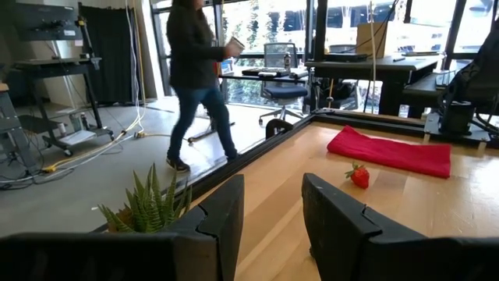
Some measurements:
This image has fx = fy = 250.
* **forward fingertip travel left to the small red strawberry:** 31.5 centimeters.
* **L/R of the small red strawberry w.r.t. gripper:** Right.
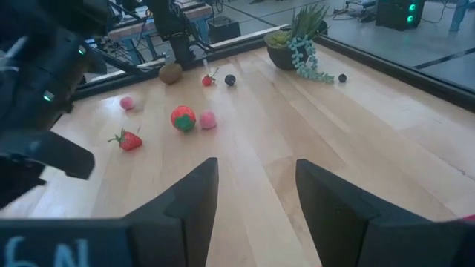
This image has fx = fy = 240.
* **forward fingertip travel left to the strawberry at (129, 141):** 27.5 centimeters.
* **L/R of the strawberry at (129, 141) w.r.t. gripper:** Left.
